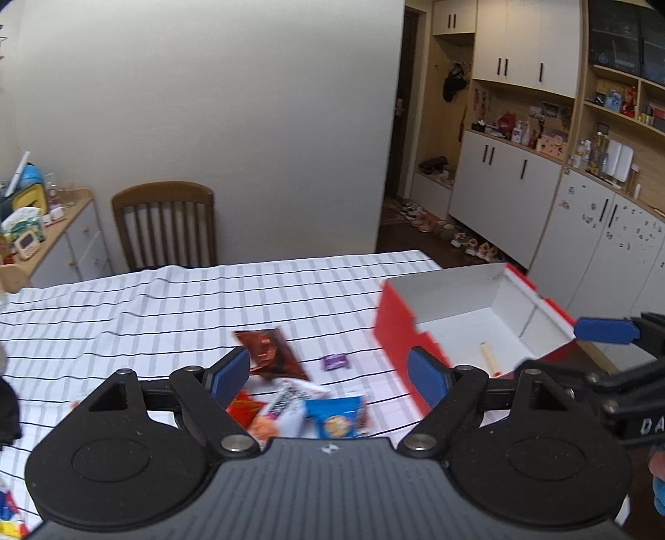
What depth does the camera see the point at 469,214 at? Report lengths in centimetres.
228.4 centimetres
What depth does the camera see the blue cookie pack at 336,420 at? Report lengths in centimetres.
30.0 centimetres
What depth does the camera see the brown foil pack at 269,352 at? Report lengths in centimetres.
37.5 centimetres
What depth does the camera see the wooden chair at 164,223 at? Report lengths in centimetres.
107.0 centimetres
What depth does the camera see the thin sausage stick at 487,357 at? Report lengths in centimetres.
43.8 centimetres
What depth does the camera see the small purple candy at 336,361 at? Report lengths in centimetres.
42.4 centimetres
